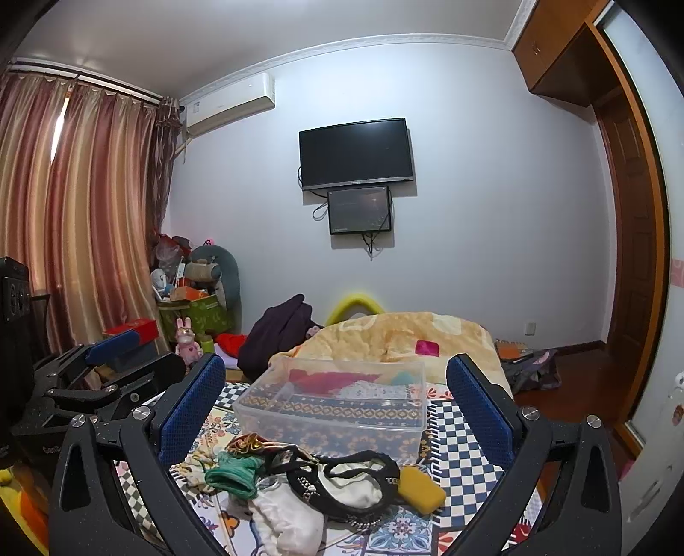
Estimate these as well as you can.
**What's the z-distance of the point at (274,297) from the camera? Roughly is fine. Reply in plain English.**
The z-distance from the camera to the point at (274,297) is 6 ft.

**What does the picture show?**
A bedroom with a clear plastic bin and a pile of small cloth items on a patterned surface, seen between two black gripper arms.

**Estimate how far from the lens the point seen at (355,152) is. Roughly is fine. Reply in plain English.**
The camera's distance to the point seen at (355,152) comes out to 5 ft.

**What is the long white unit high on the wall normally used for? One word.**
Cooling

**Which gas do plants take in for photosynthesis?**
Carbon dioxide

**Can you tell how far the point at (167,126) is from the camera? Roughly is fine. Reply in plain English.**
Measured from the camera, the point at (167,126) is 6 ft away.

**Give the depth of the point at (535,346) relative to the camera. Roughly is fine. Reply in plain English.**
In camera coordinates, the point at (535,346) has a depth of 5 ft.

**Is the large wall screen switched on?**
No, the screen is dark.

